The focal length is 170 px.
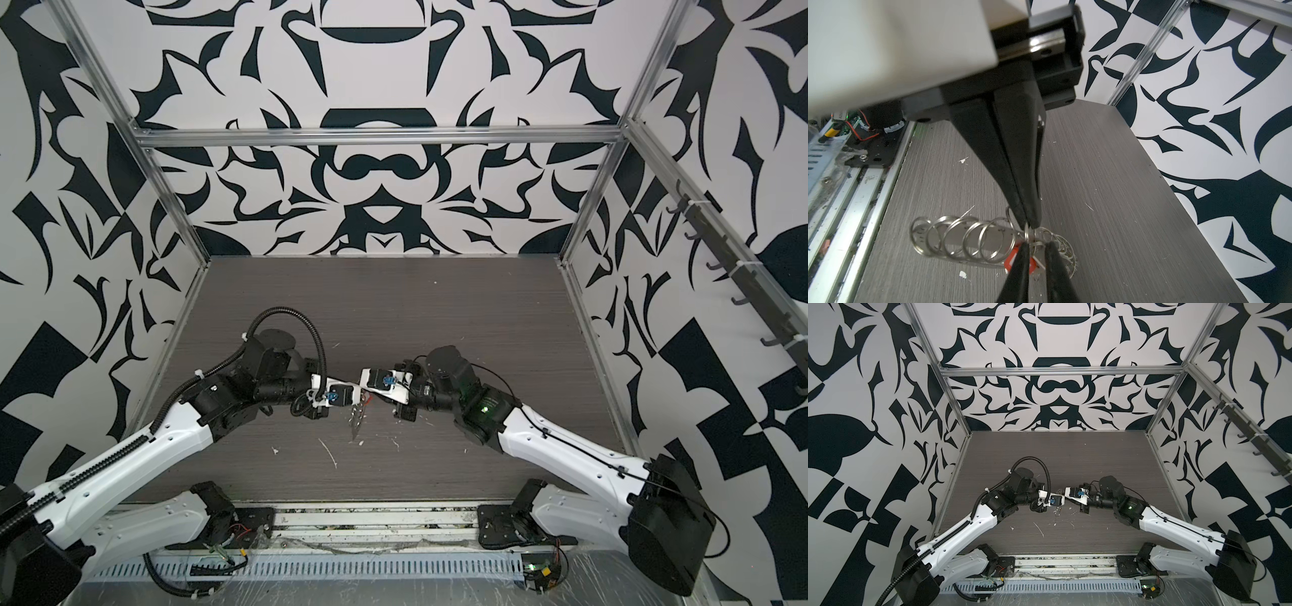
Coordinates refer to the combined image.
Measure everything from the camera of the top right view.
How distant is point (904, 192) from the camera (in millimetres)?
281

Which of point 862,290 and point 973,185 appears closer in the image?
point 862,290

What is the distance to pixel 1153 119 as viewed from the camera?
2.084ft

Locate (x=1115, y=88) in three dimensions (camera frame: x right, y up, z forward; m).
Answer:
(0.348, 0.275, 0.777)

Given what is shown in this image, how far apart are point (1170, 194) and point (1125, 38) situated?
532 millimetres

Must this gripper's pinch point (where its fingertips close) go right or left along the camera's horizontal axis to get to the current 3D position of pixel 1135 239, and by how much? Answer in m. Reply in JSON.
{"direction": "right", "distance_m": 0.215}

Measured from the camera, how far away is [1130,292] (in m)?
0.301

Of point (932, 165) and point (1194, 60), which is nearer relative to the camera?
point (932, 165)

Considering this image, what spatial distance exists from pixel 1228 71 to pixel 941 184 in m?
0.755

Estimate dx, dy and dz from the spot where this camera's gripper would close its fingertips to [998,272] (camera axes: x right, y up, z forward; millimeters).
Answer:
(-61, -118, 162)

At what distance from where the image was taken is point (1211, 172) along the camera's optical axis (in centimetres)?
47.4

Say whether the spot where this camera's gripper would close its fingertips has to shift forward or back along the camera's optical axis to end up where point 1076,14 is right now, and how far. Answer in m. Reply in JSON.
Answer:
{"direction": "back", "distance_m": 0.019}

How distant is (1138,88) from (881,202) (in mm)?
857

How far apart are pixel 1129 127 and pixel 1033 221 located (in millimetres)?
702

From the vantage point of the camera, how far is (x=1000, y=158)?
0.090 m

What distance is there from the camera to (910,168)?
309mm

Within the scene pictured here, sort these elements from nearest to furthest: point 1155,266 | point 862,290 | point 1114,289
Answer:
point 862,290 < point 1114,289 < point 1155,266

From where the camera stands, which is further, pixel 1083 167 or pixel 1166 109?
pixel 1166 109

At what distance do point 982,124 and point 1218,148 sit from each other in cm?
64.8

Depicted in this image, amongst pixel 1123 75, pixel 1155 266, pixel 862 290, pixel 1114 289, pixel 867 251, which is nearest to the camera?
pixel 862 290

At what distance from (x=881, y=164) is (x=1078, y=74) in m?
0.351

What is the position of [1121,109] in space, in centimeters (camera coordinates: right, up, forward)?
(37.7, 18.9, 77.4)

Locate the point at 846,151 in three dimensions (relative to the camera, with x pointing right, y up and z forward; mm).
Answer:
(-320, 4, 280)

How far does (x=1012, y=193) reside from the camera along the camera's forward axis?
0.097 meters

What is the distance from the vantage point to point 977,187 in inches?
12.90

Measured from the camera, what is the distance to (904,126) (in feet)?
1.138

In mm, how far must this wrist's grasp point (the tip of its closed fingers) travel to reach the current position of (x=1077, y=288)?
250
